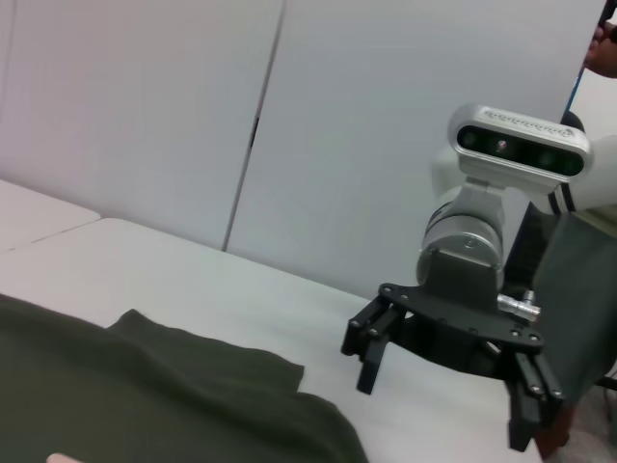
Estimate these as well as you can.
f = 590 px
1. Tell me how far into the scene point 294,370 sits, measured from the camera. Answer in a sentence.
The depth of point 294,370 is 0.553 m.
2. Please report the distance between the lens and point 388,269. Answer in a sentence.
Point 388,269 appears at a camera distance of 0.831 m.
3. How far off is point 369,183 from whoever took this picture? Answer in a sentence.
The range from the camera to point 369,183 is 0.807 m.
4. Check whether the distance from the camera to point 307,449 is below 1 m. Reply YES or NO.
YES
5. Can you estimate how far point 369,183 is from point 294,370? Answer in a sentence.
Between point 294,370 and point 369,183, the distance is 0.337 m.
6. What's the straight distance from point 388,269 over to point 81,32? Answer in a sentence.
The straight-line distance between point 388,269 and point 81,32 is 0.539 m.
